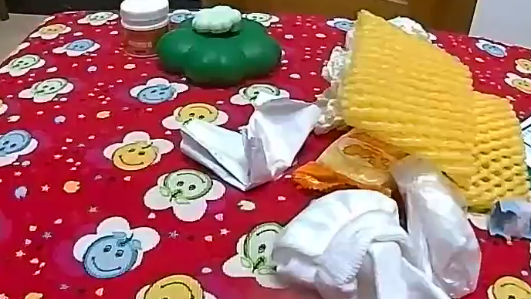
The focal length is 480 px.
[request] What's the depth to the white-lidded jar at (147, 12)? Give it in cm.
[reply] That's 35 cm.
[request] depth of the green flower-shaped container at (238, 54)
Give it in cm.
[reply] Looks like 34 cm.
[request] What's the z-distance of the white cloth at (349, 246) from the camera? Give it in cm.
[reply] Approximately 18 cm.
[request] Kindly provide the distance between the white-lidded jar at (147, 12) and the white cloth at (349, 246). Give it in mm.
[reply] They're about 266 mm apart.
